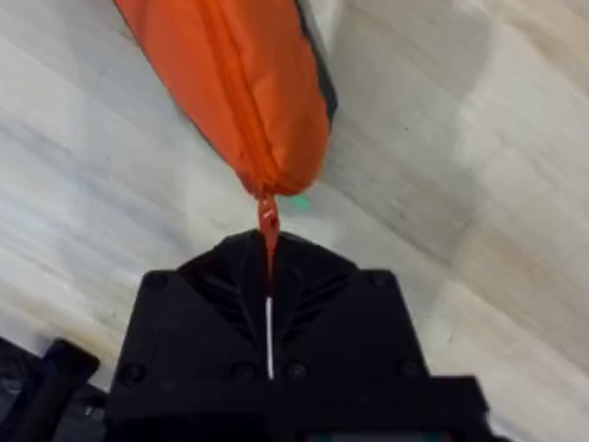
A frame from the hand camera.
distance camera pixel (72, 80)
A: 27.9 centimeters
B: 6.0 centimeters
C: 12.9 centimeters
A
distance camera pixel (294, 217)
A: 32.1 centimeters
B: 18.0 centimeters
A
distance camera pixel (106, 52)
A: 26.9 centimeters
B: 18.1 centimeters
A
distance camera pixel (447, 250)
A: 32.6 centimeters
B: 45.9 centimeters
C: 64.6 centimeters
A
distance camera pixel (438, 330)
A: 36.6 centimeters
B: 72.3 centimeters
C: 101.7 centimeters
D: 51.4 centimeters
A
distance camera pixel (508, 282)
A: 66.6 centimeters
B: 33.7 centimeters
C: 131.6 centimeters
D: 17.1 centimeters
B
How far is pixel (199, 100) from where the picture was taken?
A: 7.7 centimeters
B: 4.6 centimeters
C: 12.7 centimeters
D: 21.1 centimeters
D
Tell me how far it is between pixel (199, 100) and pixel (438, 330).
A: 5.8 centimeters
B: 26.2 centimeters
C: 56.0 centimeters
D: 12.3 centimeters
B
